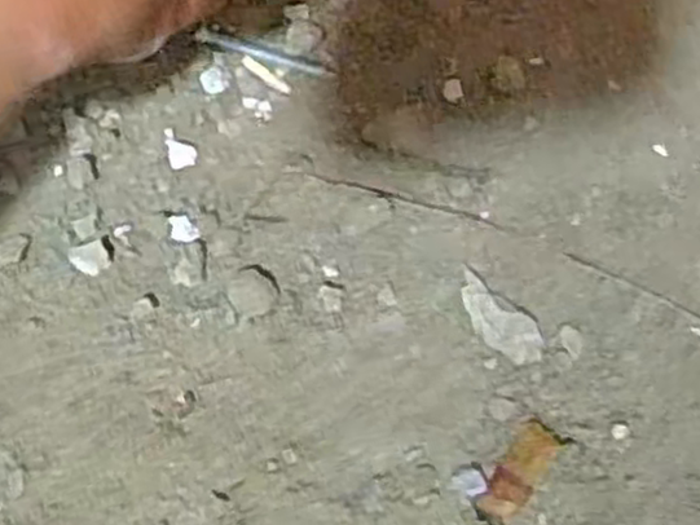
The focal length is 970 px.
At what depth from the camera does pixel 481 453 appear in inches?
10.28

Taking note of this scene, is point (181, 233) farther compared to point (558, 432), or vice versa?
point (181, 233)

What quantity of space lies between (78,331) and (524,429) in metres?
0.129

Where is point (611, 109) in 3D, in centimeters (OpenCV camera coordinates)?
(8.4, -4.9, 31.0)

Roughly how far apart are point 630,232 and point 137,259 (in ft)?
0.487

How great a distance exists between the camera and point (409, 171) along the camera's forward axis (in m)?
0.300

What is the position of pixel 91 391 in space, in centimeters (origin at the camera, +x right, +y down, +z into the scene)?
(-7.2, 3.6, 27.2)

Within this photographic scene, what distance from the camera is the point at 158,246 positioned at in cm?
29.2

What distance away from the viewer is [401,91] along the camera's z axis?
314 millimetres

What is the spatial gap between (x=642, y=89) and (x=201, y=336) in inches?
6.40

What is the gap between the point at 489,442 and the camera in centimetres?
26.3

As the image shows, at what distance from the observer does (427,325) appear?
0.910 ft

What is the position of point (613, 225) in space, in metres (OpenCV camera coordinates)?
(0.080, -0.011, 0.292)

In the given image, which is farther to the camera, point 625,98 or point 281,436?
point 625,98

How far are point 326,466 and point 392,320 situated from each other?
0.149 feet

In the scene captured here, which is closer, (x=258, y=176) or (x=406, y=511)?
(x=406, y=511)

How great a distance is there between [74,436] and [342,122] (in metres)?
0.125

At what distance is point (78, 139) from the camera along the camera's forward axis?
1.022ft

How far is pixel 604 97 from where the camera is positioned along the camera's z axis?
12.33 inches

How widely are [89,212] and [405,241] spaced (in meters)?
0.098

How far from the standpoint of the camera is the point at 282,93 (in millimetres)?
316
